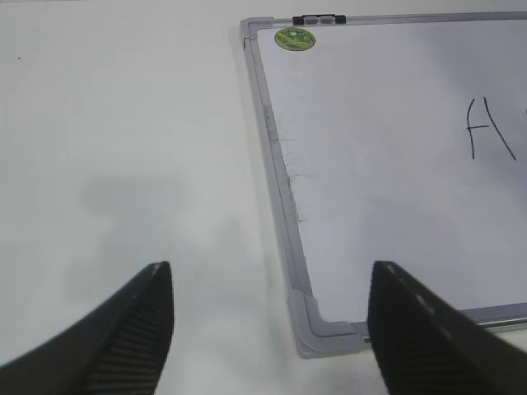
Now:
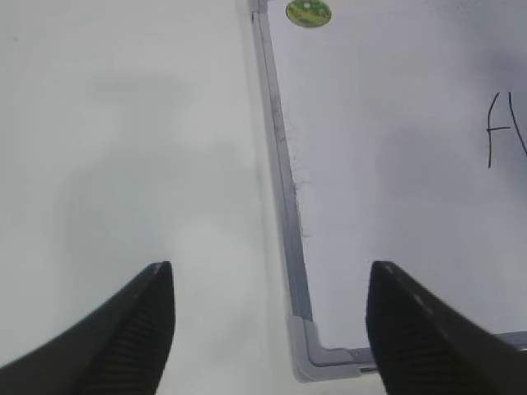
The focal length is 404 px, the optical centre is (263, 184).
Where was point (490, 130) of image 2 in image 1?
[470, 128]
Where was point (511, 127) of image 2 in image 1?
[490, 125]
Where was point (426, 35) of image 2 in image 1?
[402, 55]
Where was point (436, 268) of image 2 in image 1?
[430, 247]
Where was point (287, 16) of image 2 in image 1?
[276, 42]
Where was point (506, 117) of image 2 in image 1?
[484, 117]
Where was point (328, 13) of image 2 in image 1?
[313, 39]
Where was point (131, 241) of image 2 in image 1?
[131, 230]
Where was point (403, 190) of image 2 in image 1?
[392, 180]
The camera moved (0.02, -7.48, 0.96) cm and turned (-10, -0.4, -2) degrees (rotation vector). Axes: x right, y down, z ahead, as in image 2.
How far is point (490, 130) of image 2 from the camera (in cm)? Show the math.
Match in image 1: (470, 128)
Lens distortion: small
With the camera's turn undone = (470, 128) rotated by (10, 0.4, 2) degrees = (485, 61)
Parallax in y = 61 - 130 = -69 px
Pixels from centre = 61 - 184 = -123 px
Depth = (focal length * move down - pixels from centre * move ahead) / parallax = (404 * (-7.48) - (-123) * 0.96) / (-69) = (-3021.92 - (-118.08)) / (-69) = -2903.84 / (-69) = 42.1 cm
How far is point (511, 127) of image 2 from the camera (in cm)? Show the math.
Match in image 1: (490, 125)
Lens distortion: small
With the camera's turn undone = (490, 125) rotated by (10, 0.4, 2) degrees = (506, 58)
Parallax in y = 58 - 127 = -69 px
Pixels from centre = 58 - 184 = -126 px
Depth = (focal length * move down - pixels from centre * move ahead) / parallax = (404 * (-7.48) - (-126) * 0.96) / (-69) = (-3021.92 - (-120.96)) / (-69) = -2900.96 / (-69) = 42.0 cm
